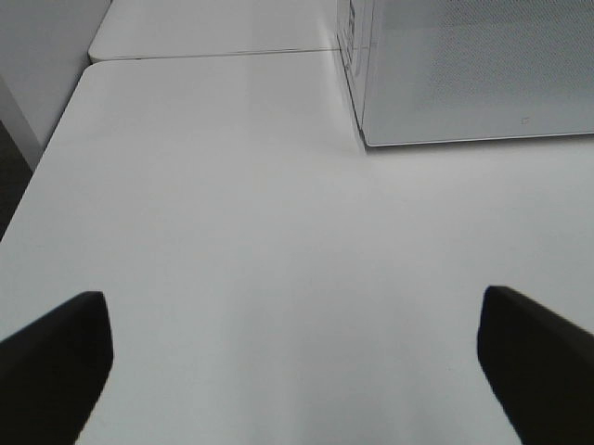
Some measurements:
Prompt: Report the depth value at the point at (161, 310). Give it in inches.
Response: It's 15.5 inches away.

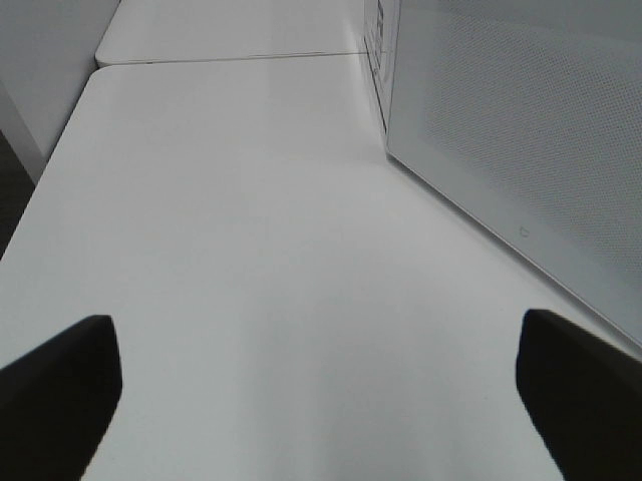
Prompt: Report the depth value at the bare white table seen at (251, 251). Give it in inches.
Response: It's 17.7 inches away.

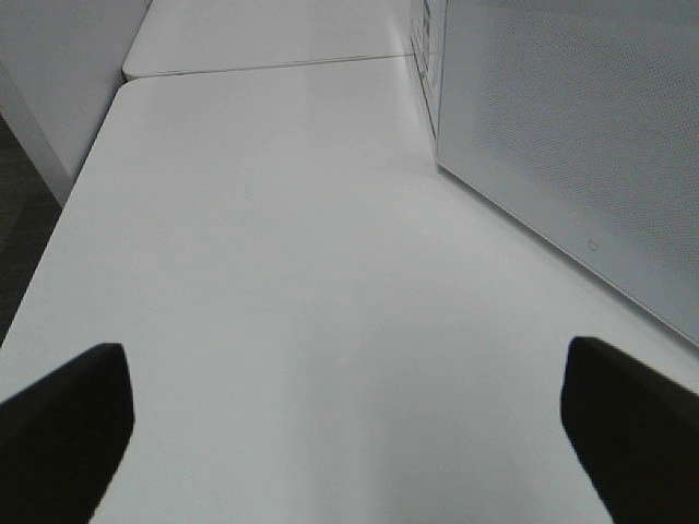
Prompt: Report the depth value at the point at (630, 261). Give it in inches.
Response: It's 14.8 inches away.

